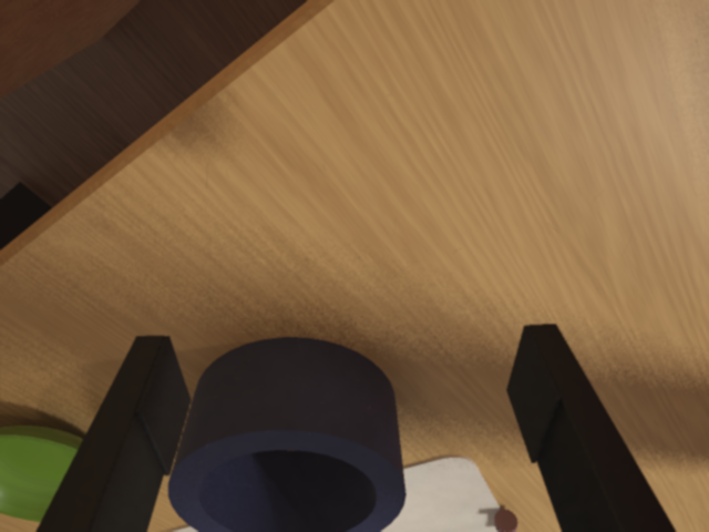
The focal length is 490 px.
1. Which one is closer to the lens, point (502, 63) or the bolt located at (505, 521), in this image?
point (502, 63)
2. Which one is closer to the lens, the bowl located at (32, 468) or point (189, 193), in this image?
point (189, 193)
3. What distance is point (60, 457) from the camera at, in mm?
around 263 millimeters
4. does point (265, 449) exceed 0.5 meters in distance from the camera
no
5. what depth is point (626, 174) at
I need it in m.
around 0.175 meters
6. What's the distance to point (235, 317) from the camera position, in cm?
around 21.2 centimeters
